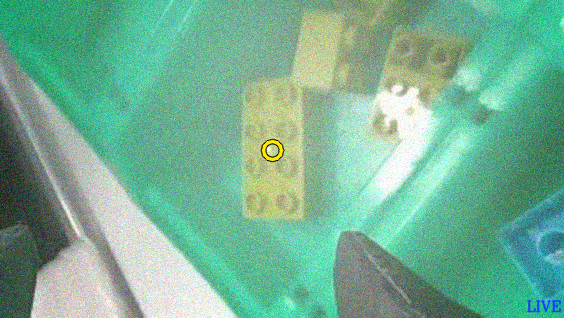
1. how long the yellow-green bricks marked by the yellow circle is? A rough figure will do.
63 millimeters
